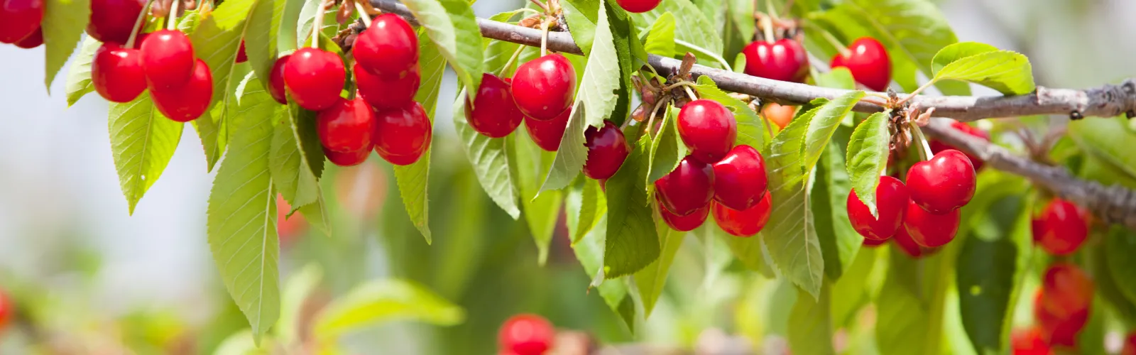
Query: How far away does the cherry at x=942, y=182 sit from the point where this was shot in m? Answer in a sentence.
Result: I'd estimate 0.41 metres.
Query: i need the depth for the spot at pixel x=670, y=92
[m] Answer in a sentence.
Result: I'd say 0.43 metres.
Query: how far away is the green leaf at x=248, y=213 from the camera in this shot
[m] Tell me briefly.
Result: Estimated at 0.41 metres.
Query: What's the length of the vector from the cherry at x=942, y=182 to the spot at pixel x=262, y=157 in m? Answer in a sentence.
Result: They're about 0.23 metres apart.
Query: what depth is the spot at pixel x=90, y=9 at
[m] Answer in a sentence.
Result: The camera is 0.39 metres from the spot at pixel x=90, y=9.
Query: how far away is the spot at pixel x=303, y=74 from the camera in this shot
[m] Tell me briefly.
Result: Roughly 0.37 metres.
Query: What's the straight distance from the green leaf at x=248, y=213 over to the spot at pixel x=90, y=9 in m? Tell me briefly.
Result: ~0.08 metres
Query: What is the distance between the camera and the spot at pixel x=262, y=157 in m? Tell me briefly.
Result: About 0.41 metres.
